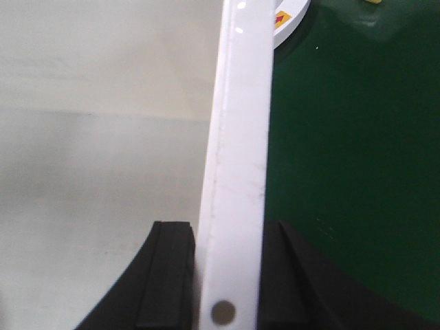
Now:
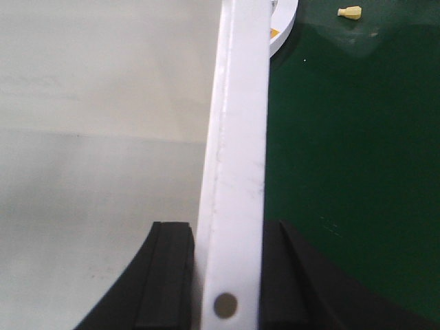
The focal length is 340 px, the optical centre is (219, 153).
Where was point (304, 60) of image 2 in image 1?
[317, 47]
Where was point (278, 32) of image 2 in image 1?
[290, 17]
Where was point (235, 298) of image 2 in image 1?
moved
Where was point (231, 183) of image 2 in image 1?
moved
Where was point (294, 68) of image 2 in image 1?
[305, 56]
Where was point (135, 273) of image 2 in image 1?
on the gripper
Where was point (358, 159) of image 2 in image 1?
[363, 160]
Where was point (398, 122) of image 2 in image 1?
[410, 120]
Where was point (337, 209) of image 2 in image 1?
[336, 211]
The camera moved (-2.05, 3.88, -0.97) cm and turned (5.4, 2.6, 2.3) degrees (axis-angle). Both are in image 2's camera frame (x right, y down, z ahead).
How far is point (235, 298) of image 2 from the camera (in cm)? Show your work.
In image 1: it moved, so can't triangulate
Depth ≈ 8.3 cm
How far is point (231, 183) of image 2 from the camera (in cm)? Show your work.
In image 1: it moved, so can't triangulate
Depth ≈ 10.1 cm
